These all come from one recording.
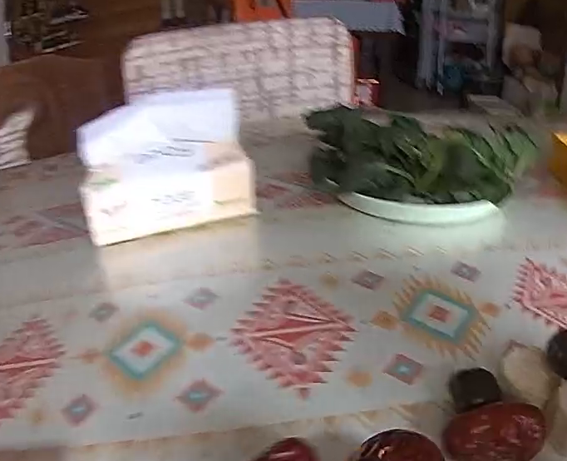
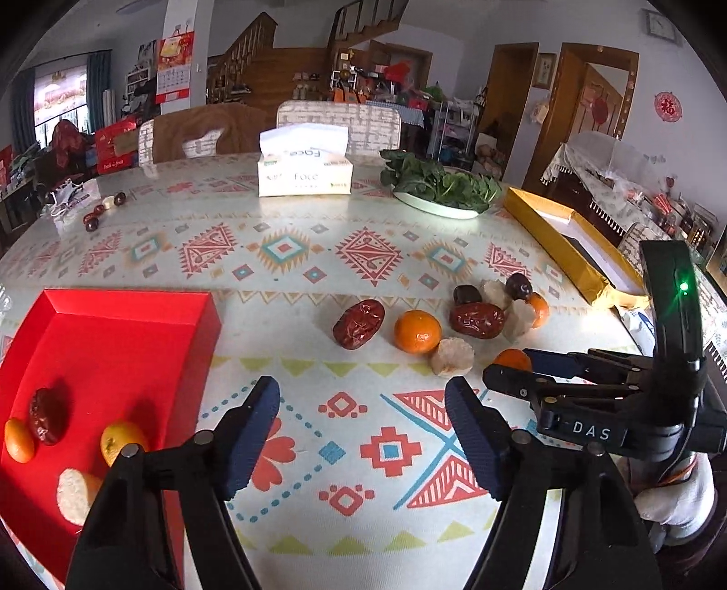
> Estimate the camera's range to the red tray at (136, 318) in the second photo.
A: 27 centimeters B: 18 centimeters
B
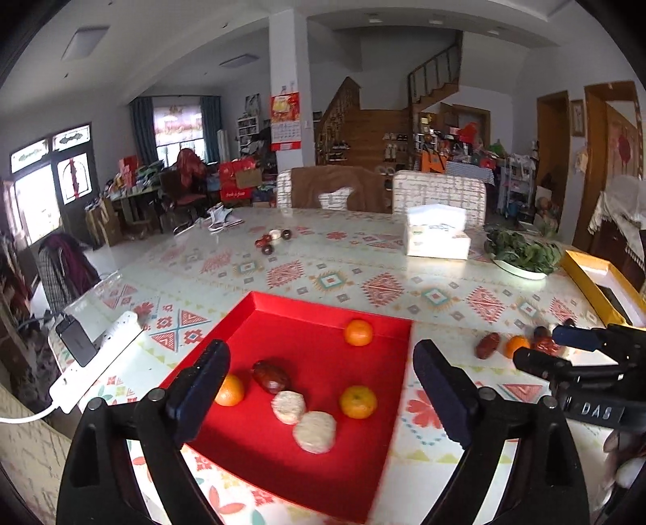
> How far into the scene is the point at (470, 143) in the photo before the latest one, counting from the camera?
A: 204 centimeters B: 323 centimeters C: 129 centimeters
B
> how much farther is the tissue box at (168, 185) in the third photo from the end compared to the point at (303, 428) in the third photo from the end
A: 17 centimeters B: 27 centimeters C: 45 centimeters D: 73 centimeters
A
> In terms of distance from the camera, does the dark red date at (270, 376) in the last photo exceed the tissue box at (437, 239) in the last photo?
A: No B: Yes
A
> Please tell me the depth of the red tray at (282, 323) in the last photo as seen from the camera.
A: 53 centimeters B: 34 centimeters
B
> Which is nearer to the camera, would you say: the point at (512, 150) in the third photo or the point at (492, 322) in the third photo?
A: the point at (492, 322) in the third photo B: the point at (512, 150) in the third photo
A
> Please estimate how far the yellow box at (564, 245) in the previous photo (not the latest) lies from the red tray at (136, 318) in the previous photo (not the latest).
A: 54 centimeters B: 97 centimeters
A
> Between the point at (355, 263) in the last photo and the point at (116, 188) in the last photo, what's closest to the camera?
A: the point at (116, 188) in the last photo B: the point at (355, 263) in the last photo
B
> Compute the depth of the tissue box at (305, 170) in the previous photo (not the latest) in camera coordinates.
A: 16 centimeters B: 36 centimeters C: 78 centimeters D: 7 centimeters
B
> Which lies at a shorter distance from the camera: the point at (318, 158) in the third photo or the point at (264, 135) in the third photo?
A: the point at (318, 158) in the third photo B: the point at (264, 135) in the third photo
B
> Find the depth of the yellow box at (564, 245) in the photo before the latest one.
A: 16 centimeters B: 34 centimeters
B
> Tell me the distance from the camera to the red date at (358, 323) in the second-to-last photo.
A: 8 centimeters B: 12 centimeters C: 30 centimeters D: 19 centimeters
D
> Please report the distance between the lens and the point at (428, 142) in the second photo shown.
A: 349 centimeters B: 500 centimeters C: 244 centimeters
A
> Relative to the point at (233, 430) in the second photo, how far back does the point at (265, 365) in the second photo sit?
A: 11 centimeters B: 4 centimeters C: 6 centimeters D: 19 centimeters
A
